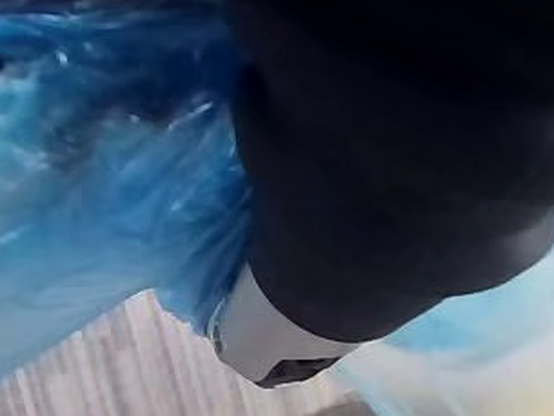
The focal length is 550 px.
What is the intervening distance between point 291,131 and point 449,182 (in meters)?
0.019

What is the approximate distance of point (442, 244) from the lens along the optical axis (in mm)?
65

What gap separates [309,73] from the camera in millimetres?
57

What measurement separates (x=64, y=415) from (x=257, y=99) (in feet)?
2.141

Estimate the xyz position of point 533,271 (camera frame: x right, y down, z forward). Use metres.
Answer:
(0.062, 0.016, 0.132)

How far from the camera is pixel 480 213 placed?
61 millimetres

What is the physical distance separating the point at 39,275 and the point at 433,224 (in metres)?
0.079

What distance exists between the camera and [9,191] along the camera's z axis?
0.095 meters

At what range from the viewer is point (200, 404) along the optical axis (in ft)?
2.456

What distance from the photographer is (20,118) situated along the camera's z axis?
89 millimetres

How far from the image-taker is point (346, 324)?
3.35 inches

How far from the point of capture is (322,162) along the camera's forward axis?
64 mm

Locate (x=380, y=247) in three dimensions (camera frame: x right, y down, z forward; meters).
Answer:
(0.013, 0.005, 0.068)

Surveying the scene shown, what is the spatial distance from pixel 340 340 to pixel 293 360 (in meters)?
0.021

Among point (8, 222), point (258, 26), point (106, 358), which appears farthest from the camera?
point (106, 358)

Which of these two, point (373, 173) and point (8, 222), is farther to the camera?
point (8, 222)

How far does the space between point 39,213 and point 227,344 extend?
4.6 centimetres

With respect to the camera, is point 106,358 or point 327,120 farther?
point 106,358

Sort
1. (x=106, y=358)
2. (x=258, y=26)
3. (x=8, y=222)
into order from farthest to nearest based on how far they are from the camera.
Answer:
(x=106, y=358)
(x=8, y=222)
(x=258, y=26)

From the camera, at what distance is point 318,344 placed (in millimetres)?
93

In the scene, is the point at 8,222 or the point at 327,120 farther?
the point at 8,222

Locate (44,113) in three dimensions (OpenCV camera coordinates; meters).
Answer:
(-0.037, -0.015, 0.089)
